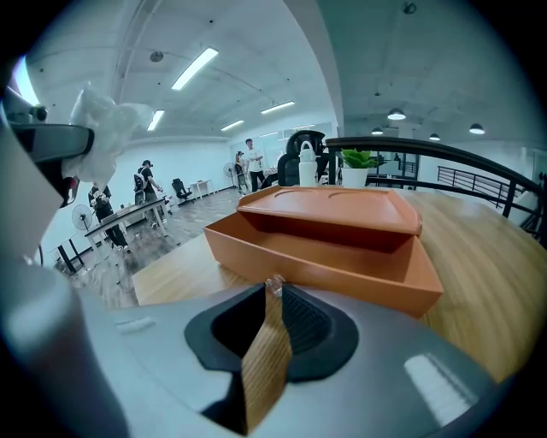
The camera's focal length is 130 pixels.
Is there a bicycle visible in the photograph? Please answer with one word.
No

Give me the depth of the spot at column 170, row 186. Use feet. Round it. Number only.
14

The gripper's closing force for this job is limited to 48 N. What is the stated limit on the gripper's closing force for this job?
The gripper's closing force is limited to 48 N.

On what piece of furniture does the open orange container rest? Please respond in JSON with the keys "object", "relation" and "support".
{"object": "open orange container", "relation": "on", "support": "wooden table"}

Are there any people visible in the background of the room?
Yes, several people are visible in the background.

